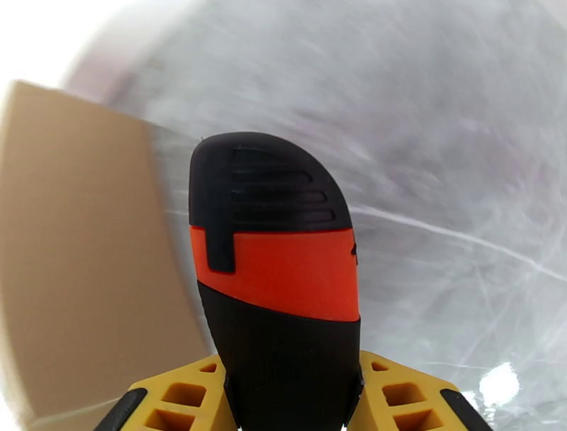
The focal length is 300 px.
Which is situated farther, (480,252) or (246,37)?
(246,37)

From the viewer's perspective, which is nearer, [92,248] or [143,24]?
[92,248]

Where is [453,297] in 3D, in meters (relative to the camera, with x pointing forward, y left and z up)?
(0.147, -0.092, -0.045)

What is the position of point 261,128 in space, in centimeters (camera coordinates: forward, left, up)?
(20.8, 2.2, 6.4)

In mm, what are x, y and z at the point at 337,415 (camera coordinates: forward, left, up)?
(71, -13, -57)

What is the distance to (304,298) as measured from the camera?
0.201 ft

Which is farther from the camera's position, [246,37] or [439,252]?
[246,37]

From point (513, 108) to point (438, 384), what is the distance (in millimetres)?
166

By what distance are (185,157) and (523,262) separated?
260mm

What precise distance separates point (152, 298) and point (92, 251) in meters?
0.054

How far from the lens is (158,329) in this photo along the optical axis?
0.176 m

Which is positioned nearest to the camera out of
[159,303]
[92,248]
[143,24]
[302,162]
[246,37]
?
[302,162]

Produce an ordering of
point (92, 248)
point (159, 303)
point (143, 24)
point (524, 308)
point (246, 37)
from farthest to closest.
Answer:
point (143, 24) > point (246, 37) > point (159, 303) > point (92, 248) > point (524, 308)

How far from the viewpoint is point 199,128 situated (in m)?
0.234

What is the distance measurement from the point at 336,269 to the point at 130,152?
0.741ft

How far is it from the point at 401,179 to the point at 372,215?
0.027 metres

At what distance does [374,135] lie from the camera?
173 mm

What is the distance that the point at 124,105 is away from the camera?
296mm

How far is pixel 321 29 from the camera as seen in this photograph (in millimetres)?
193

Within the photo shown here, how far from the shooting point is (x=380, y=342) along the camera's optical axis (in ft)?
0.533

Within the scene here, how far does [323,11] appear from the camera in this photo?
193 millimetres

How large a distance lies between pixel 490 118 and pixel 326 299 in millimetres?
158

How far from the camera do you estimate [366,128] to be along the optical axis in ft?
0.576
